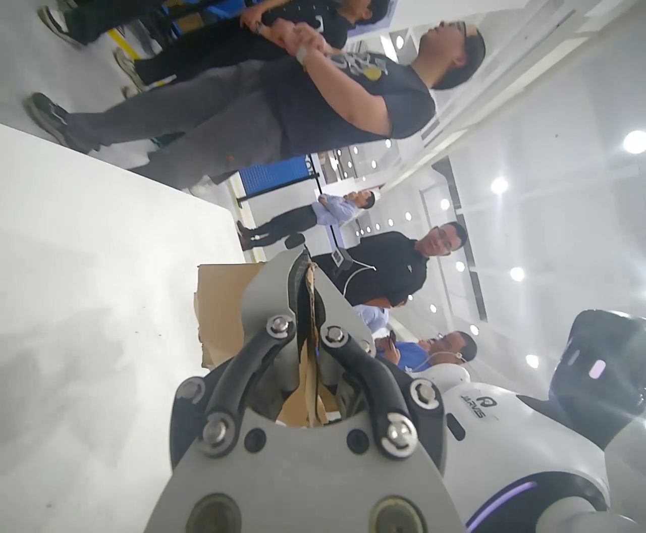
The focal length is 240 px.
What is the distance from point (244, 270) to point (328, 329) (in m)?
0.12

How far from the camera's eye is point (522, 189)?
303.7cm

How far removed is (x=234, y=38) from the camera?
133.6 centimetres

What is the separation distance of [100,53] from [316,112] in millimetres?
1430

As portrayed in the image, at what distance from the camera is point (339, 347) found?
0.08 m

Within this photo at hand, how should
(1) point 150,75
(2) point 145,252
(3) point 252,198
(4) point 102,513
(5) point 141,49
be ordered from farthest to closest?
(3) point 252,198 > (5) point 141,49 > (1) point 150,75 > (2) point 145,252 > (4) point 102,513

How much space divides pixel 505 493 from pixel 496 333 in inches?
191.00

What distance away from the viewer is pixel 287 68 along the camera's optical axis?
35.20 inches

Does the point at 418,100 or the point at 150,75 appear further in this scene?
the point at 150,75

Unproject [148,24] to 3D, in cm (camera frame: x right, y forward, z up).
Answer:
(-123.6, 167.0, 189.9)

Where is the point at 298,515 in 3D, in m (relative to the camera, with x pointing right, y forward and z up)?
(-0.002, 0.044, -0.048)

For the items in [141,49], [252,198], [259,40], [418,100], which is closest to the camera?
[418,100]

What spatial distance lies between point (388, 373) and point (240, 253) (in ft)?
2.82

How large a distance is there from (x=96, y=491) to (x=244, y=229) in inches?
115.36

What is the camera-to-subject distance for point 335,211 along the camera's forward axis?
262.4cm

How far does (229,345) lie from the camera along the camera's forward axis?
0.647ft

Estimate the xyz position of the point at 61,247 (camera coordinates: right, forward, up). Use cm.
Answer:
(-26.6, 24.3, 2.5)

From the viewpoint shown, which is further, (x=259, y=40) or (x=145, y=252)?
(x=259, y=40)

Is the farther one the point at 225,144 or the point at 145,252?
the point at 225,144

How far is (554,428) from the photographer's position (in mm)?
381

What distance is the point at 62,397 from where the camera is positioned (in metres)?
0.20

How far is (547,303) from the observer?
3.11 meters

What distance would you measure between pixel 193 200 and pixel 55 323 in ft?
1.49
